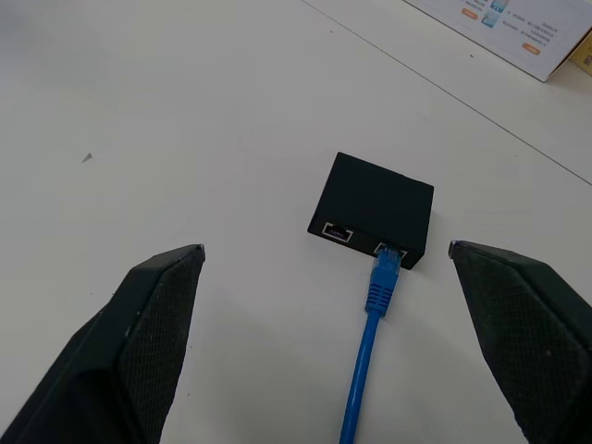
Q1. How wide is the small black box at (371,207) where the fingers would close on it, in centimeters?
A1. Approx. 5.4 cm.

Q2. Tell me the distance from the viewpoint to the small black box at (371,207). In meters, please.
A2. Approx. 0.179 m.

